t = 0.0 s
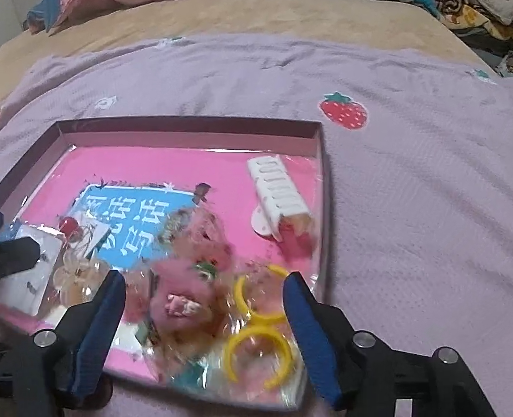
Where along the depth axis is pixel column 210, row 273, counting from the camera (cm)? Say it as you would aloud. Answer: seventeen centimetres
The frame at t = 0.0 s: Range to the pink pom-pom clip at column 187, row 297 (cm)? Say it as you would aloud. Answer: fifteen centimetres
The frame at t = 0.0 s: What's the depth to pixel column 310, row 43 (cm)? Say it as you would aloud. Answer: forty-seven centimetres
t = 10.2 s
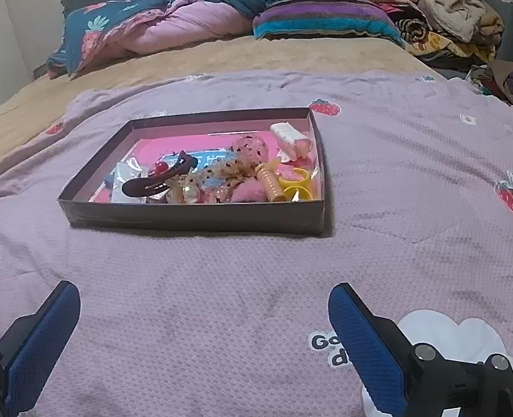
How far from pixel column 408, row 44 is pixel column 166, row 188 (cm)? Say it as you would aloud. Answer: one hundred fifty-seven centimetres
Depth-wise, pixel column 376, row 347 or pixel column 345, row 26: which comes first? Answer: pixel column 376, row 347
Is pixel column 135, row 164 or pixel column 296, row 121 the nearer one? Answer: pixel column 135, row 164
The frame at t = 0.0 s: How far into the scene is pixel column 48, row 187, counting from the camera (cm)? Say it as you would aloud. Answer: twenty-eight centimetres
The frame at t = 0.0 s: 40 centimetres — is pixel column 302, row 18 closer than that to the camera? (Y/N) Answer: N
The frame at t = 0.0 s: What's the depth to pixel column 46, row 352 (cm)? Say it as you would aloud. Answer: six centimetres
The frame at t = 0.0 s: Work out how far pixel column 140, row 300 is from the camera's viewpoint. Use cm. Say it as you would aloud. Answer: seventeen centimetres
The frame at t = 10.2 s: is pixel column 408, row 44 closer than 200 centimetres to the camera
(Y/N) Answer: Y
